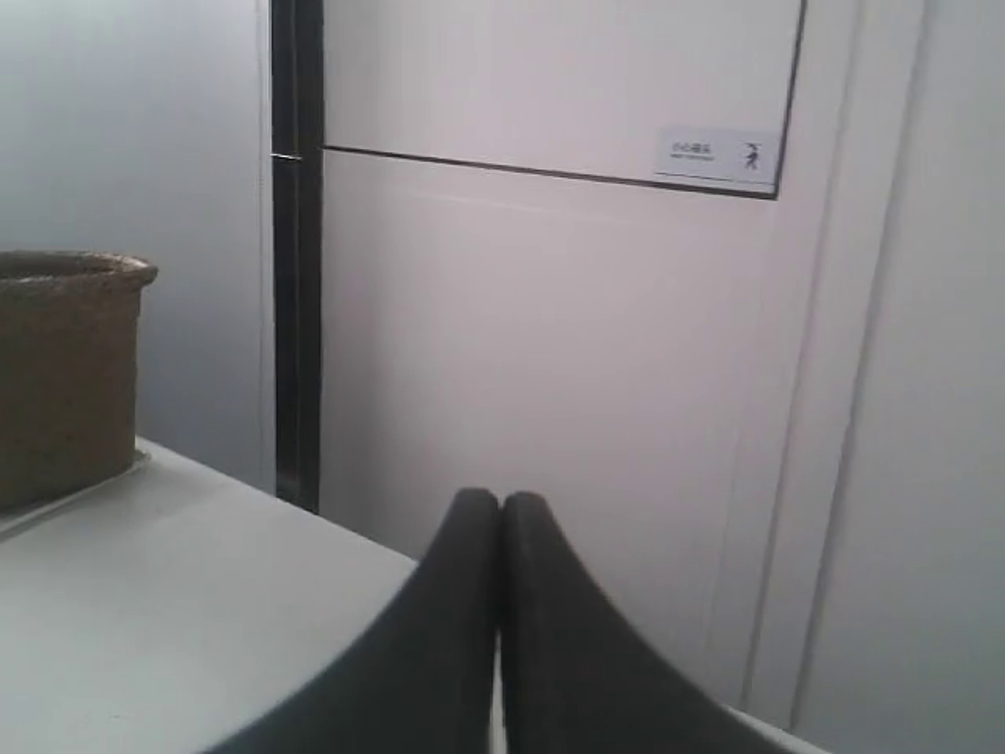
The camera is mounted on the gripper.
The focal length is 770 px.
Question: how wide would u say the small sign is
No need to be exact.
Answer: 7 centimetres

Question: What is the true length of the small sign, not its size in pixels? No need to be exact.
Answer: 15 centimetres

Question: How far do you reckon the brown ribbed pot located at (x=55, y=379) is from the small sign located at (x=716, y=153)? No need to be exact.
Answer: 80 centimetres

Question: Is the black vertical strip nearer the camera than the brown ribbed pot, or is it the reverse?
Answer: the brown ribbed pot

